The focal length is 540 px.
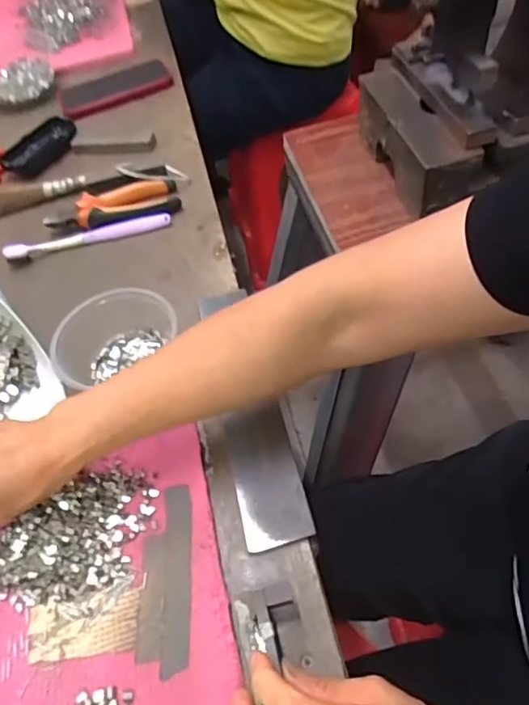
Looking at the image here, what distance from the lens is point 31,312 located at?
56.9 cm

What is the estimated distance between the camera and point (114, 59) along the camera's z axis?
2.719 feet

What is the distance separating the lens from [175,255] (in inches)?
22.87

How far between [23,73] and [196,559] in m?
0.778

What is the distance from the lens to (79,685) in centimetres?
33.8

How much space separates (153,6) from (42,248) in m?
0.684

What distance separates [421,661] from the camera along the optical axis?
1.794 feet

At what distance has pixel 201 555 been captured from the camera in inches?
14.87

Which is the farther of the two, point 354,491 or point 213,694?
point 354,491

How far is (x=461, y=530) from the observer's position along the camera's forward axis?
497 mm

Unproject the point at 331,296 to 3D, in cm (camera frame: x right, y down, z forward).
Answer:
(4.2, -3.5, 34.0)

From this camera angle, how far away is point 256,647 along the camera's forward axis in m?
0.321

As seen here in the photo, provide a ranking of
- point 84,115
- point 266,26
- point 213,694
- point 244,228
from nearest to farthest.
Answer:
point 213,694
point 84,115
point 266,26
point 244,228

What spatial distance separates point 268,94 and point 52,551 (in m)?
1.114

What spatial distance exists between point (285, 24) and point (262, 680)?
1088 mm

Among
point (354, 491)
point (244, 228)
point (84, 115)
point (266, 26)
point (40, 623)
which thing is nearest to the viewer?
point (40, 623)

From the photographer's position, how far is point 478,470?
524 mm

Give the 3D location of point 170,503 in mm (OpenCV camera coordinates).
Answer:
(-70, 112, 400)

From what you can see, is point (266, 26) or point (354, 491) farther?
point (266, 26)

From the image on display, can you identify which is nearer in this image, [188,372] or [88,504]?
[188,372]

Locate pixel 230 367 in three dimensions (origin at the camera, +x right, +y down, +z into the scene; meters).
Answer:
(-0.023, 0.010, 0.354)

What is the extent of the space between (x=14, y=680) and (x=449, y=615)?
366 mm

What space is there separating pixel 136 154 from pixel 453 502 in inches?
22.46
